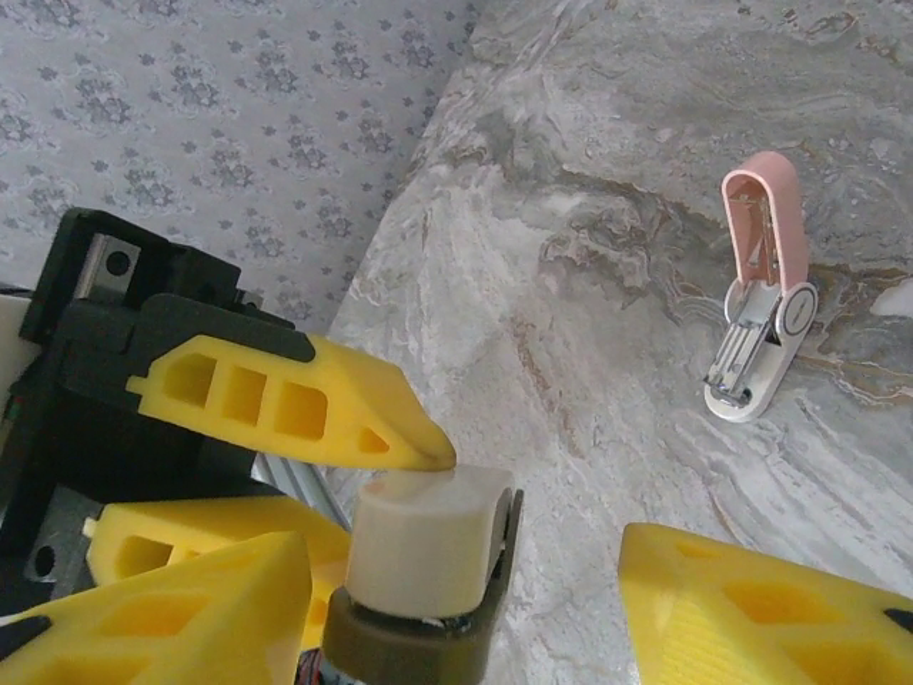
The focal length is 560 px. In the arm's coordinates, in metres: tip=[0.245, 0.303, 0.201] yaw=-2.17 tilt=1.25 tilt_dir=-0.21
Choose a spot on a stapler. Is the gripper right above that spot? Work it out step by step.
Stapler: pixel (430, 535)
Going straight down, the gripper lands at: (464, 554)
Gap right in the picture ≈ 0.008 m (as if seen from straight overhead; perspective puts the point's pixel left of the landing spot)
Gap up in the picture ≈ -0.002 m
Picture right, in the arm's axes = (cos(yaw), sin(yaw)) = (cos(-2.17), sin(-2.17)) = (-0.564, -0.826)
Picture up, in the arm's axes = (-sin(yaw), cos(yaw)) = (0.826, -0.564)
Move = gap right * picture right + gap up * picture up = 0.008 * (-0.564, -0.826) + (-0.002) * (0.826, -0.564) = (-0.006, -0.005) m
Target = tip + move = (0.245, 0.303) + (-0.006, -0.005) = (0.239, 0.298) m
Distance to move = sqrt((-0.006)^2 + (-0.005)^2) = 0.008 m
Lined up (within 0.02 m)? 0.008 < 0.02, so yes
